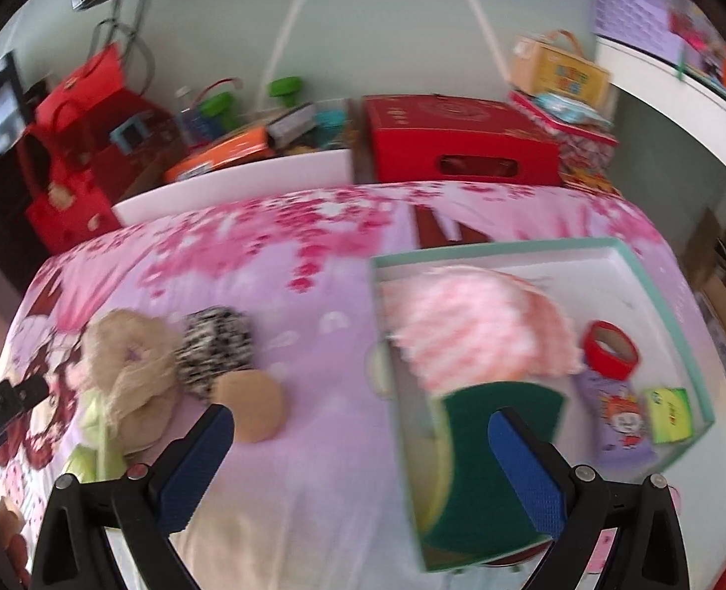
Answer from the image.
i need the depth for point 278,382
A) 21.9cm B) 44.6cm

A

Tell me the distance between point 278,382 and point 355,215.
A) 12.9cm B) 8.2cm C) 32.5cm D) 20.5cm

D

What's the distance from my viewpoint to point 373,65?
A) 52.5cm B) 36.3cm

A

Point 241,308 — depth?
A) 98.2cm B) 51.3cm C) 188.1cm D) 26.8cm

D

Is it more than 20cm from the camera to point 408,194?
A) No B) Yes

B

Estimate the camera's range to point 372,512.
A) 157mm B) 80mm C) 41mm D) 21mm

A

